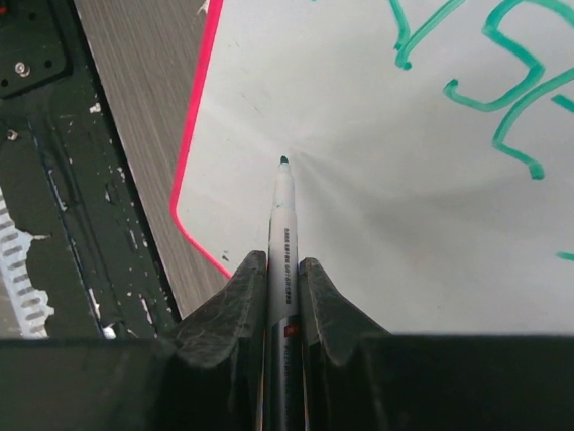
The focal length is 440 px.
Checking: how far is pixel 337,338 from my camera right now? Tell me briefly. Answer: 8.0 cm, roughly.
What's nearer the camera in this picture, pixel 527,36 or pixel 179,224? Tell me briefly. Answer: Pixel 527,36, I think.
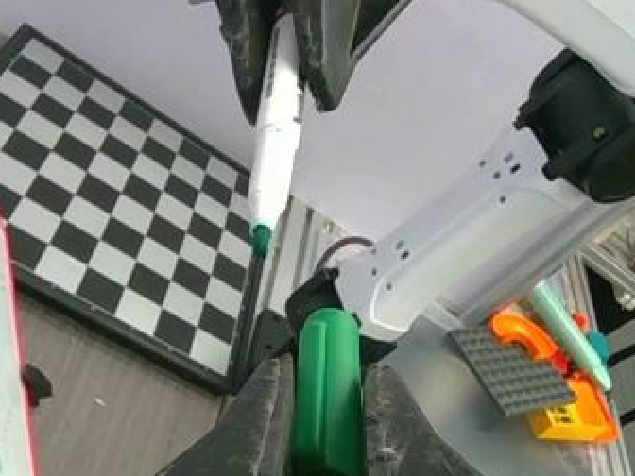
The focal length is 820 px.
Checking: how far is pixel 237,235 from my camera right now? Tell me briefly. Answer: 83.7 cm, roughly.
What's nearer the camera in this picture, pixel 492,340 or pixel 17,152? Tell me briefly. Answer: Pixel 17,152, I think.
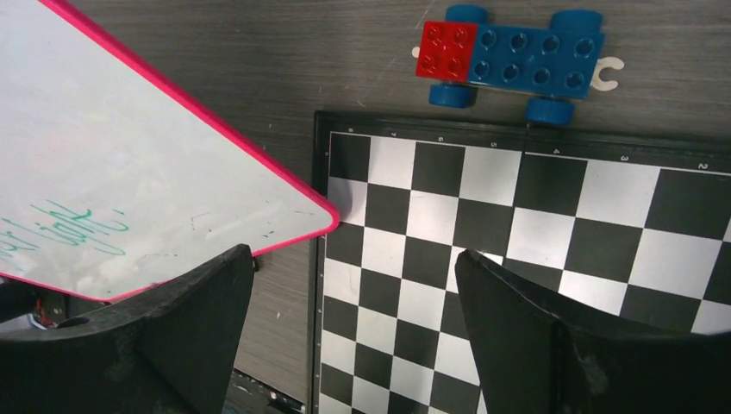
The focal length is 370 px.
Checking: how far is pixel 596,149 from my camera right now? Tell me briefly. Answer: 21.7 cm, roughly.
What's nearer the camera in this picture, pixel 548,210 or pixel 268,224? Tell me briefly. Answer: Pixel 548,210, I think.
